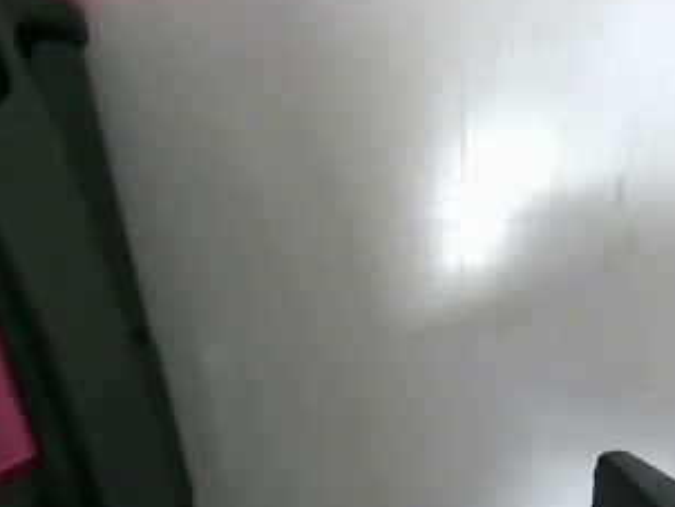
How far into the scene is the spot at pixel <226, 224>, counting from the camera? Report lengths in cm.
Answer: 18.8 cm, roughly.
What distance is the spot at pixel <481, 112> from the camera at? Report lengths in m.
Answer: Around 0.168 m.
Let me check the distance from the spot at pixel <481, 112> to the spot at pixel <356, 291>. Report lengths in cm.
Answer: About 4.3 cm, straight-line.
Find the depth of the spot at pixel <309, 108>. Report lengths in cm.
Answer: Maybe 18.0 cm.
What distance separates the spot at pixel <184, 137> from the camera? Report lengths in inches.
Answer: Its depth is about 7.4 in.
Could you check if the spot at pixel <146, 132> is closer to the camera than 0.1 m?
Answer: No.
